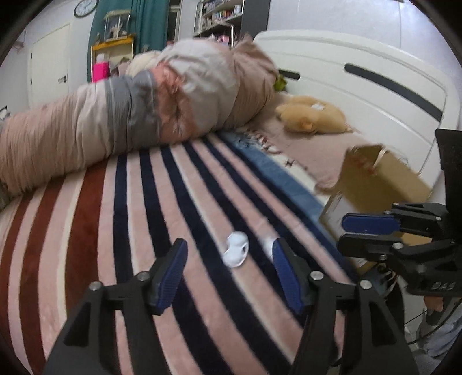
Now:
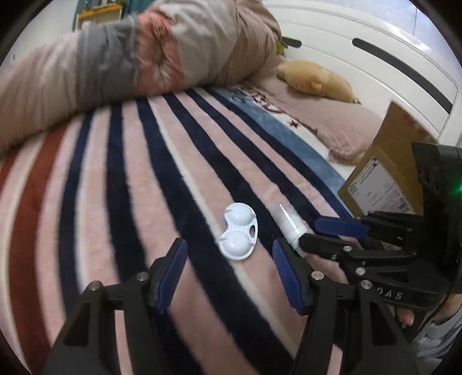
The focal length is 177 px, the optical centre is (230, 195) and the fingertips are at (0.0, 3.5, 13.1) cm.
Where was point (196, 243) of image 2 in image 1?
[208, 258]
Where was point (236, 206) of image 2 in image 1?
[236, 233]
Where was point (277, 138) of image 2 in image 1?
[272, 179]
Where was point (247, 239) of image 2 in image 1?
[240, 254]
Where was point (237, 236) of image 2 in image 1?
[234, 252]
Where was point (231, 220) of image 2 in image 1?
[231, 242]
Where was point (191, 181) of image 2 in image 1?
[206, 219]
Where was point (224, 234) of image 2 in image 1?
[226, 251]
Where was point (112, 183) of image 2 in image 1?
[152, 220]
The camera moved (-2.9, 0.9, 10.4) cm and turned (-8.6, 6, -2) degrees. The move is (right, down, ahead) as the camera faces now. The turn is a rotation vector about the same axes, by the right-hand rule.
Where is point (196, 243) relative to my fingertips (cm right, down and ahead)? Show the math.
Same point in image 1: (208, 258)
Lens distortion: too large to triangulate
Estimated depth ≈ 15.6 cm
Right of the camera ≈ -3.1 cm
Down from the camera ≈ 4.4 cm
From the fingertips = (right, down, depth) - fingertips = (-3.1, 4.4, 15.6) - (0.0, 3.5, 13.1) = (-3.1, 0.9, 2.5) cm
Is that point where the fingertips would close? no
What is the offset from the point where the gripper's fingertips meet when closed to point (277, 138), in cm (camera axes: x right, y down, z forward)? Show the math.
Same point in image 1: (272, 179)
Lens distortion: too large to triangulate
Estimated depth ≈ 32.1 cm
Right of the camera ≈ 9.1 cm
Down from the camera ≈ -11.0 cm
From the fingertips = (right, down, depth) - fingertips = (9.1, -11.0, 32.1) - (0.0, 3.5, 13.1) = (9.1, -14.5, 19.0) cm
Is that point where the fingertips would close? no
